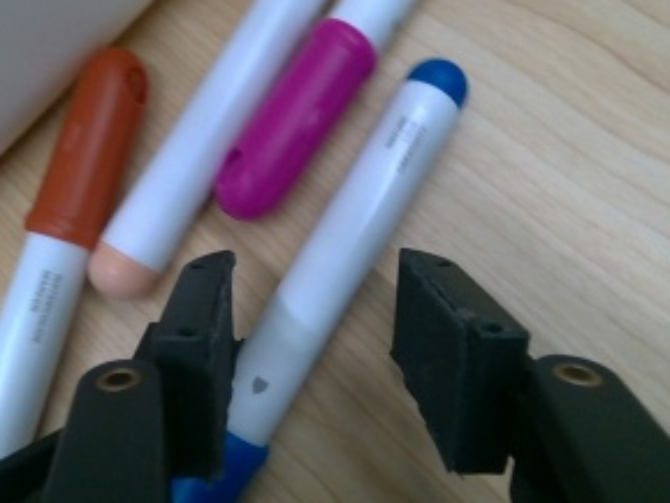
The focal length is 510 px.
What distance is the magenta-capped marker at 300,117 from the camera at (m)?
~0.107 m
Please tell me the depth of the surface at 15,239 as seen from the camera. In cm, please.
~11.4 cm
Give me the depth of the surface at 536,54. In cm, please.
~12.5 cm
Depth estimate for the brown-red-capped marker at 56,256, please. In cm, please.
~10.0 cm
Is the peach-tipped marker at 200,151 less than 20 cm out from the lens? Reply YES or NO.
YES
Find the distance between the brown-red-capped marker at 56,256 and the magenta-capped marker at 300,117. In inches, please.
~2.3 in
